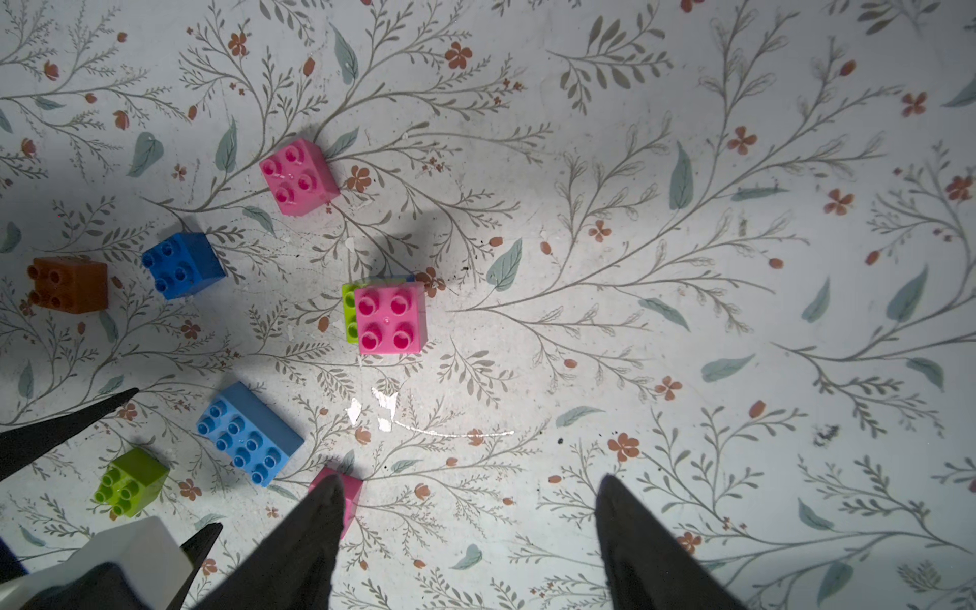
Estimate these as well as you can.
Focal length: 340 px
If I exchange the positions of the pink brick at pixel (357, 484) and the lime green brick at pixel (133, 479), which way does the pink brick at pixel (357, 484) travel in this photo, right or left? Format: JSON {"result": "left"}
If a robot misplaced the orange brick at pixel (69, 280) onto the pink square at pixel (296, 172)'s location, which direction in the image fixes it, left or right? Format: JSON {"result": "left"}
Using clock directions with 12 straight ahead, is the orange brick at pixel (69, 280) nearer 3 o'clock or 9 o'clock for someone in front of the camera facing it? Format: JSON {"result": "3 o'clock"}
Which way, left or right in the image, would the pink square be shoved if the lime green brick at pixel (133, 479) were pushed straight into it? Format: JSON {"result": "right"}
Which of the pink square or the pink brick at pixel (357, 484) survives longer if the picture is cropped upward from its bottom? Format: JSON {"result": "the pink square"}
